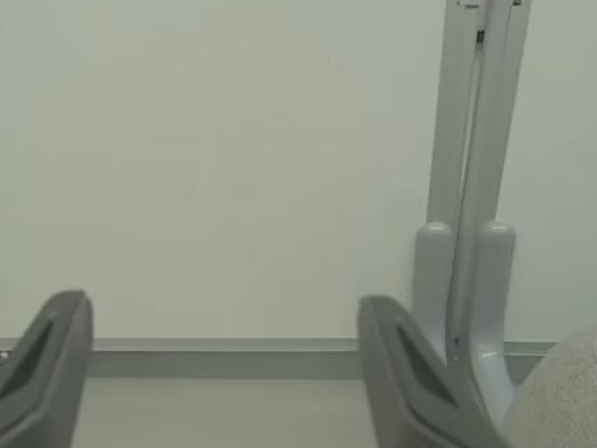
Prompt: how far between the flat pale wall panel at [77, 43] and the spot at pixel [532, 198]
Measure in centimeters.
Response: 51.0 cm

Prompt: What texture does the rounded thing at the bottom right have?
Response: It has a fine, slightly fuzzy or grainy texture.

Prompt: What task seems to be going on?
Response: Unclear; the open gripper faces a pale panel

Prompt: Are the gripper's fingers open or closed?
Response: The gripper's fingers are open, with a wide gap between them.

